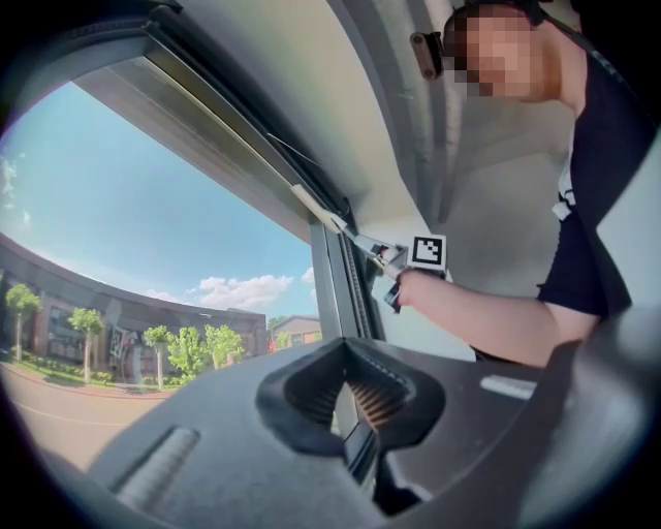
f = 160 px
Distance from camera: which is greater, the spot at pixel 292,159 or the spot at pixel 239,303?
Answer:
the spot at pixel 292,159
Determine whether the spot at pixel 376,312 is positioned farther from the camera than the spot at pixel 314,227.
Answer:
no
i need the depth for the spot at pixel 352,223
Answer:
59.1 centimetres
